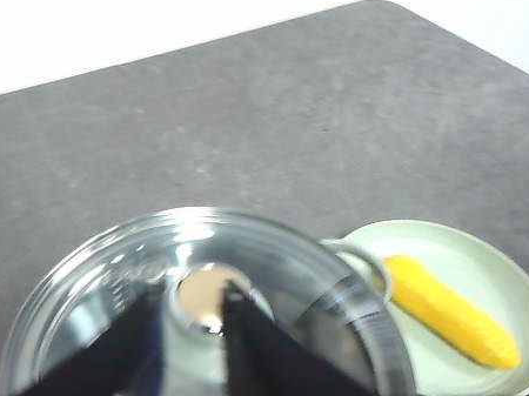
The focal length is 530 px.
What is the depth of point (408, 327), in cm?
49.2
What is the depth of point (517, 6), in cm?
126.1
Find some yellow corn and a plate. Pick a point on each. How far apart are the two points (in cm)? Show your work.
Yellow corn: at (432, 301), depth ~ 48.3 cm
Plate: at (479, 270), depth ~ 53.5 cm
Offset in the image plane ~ 7.3 cm
Depth offset = 53.5 - 48.3 = 5.2 cm
Total distance = sqrt(offset in the image plane**2 + depth offset**2) = sqrt(7.3**2 + 5.2**2) = 9.0 cm
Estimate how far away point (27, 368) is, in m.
0.33
